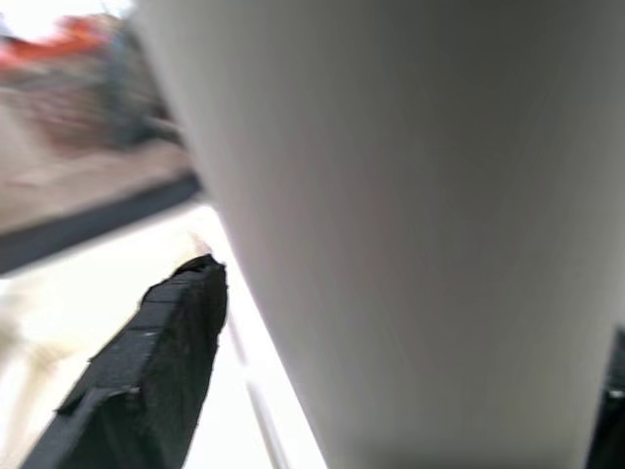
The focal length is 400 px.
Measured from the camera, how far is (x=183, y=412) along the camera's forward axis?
71 millimetres

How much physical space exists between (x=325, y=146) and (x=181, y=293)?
0.160 feet

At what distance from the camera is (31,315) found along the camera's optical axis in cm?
44.8

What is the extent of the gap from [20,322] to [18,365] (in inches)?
3.34

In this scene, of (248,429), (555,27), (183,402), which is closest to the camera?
(555,27)

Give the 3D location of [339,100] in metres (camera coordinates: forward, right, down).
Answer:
(0.040, 0.003, -0.013)

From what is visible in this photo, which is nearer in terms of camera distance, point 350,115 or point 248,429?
point 350,115

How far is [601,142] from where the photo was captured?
1.67 inches

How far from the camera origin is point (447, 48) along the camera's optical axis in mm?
37

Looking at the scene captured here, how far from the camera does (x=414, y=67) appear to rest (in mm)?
38

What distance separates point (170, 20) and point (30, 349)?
457mm

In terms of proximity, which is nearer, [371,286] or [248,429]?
[371,286]

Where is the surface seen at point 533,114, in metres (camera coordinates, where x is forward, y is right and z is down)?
(0.039, 0.021, -0.011)

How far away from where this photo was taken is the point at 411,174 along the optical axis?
4.2 centimetres

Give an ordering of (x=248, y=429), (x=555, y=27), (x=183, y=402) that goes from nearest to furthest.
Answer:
1. (x=555, y=27)
2. (x=183, y=402)
3. (x=248, y=429)

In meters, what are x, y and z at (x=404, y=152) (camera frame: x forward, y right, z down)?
(0.041, 0.009, -0.008)

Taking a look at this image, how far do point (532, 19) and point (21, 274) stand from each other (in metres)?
0.615

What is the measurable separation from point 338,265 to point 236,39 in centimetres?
2.8

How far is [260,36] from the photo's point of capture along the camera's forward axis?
0.132ft

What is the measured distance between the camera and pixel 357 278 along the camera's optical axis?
0.049 meters

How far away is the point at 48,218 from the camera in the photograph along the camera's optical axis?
0.750 m
